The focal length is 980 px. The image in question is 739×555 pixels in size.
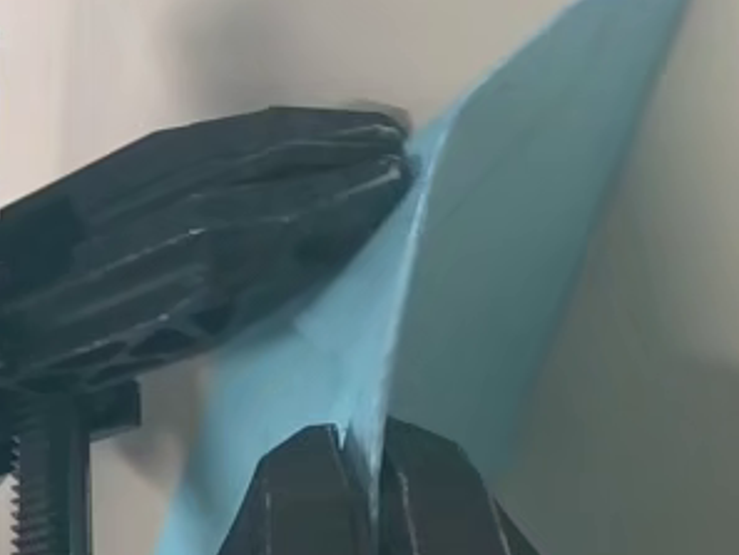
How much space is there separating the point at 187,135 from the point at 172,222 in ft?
0.05

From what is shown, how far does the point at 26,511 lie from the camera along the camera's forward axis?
154 mm

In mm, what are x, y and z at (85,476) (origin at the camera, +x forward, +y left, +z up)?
(159, 48, -34)

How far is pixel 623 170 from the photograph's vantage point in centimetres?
11.8

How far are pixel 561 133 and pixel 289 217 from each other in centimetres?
4.0

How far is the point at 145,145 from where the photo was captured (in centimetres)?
15.6

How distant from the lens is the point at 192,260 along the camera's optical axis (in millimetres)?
142

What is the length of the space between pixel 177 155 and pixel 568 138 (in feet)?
0.21

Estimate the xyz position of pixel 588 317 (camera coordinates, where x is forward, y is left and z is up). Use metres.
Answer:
(0.115, -0.025, -0.005)

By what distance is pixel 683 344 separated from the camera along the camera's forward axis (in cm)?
10.7

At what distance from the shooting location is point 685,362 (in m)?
0.11

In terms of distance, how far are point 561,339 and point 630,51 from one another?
0.03 m

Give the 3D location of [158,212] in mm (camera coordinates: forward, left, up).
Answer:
(148, 32, 10)

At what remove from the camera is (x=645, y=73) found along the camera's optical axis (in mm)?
115

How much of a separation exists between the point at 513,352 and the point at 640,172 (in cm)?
2.4

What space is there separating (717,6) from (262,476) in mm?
72

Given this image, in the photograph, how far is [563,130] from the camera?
0.376 feet

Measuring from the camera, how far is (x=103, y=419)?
0.18m
